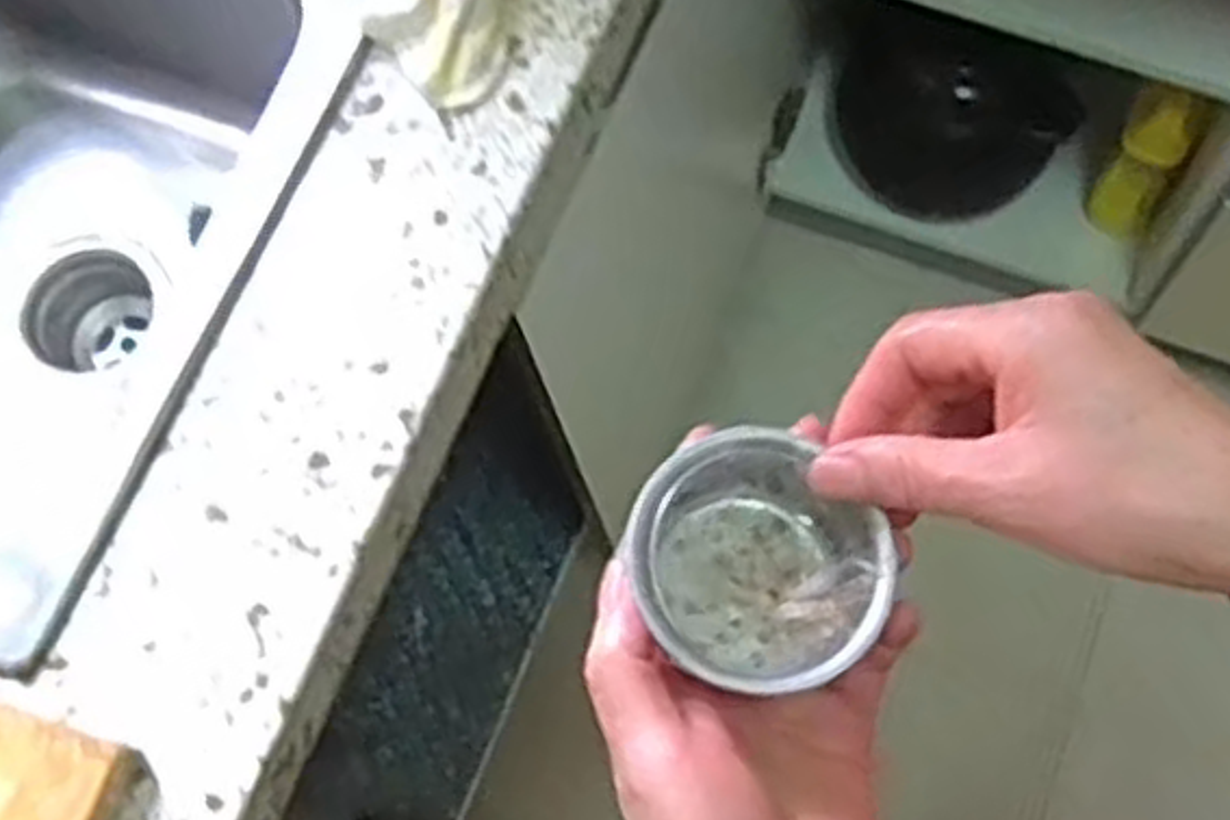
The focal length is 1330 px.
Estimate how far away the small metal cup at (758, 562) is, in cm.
38.6
